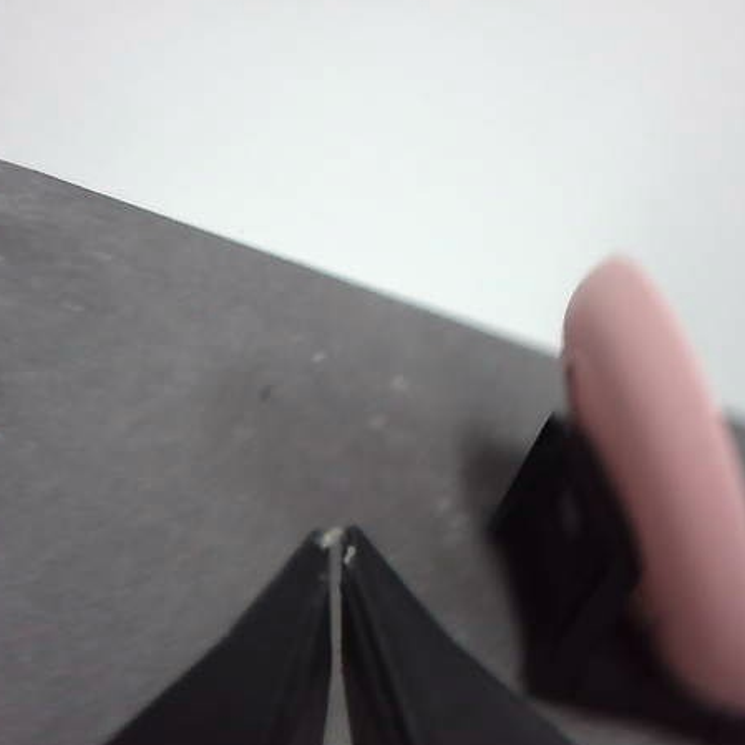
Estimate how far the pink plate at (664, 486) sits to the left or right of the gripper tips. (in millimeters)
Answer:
That's 119 mm to the right.
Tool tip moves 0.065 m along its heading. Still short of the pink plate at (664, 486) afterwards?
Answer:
yes
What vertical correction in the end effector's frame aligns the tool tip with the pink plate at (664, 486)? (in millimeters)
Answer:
The gripper should go 65 mm down.
